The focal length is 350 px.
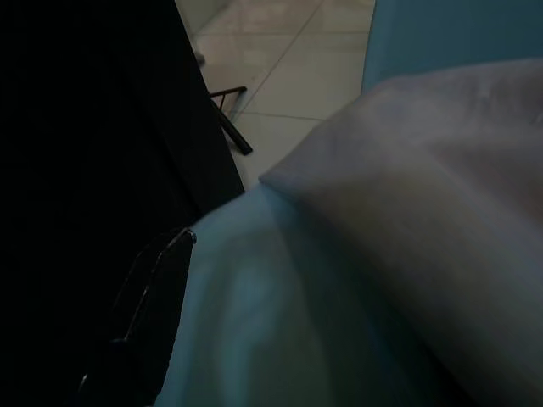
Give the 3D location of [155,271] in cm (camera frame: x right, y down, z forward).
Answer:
(-2.8, 1.6, 8.2)

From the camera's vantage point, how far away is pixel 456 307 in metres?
0.073

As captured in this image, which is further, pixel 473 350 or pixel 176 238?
pixel 176 238

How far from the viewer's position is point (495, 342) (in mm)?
66

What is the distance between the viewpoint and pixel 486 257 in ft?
0.253

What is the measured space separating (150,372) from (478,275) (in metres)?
0.075

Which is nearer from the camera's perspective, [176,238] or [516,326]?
[516,326]

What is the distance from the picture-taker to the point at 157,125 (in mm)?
463

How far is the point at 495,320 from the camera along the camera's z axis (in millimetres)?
67

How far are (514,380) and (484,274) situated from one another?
0.067 feet

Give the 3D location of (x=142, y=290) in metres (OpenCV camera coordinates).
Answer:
(-0.030, 0.020, 0.078)

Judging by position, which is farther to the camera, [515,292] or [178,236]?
[178,236]

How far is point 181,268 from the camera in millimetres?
98

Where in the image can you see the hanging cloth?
(408,194)

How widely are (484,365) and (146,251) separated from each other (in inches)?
3.20

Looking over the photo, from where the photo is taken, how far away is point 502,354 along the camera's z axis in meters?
0.065

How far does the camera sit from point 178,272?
96mm
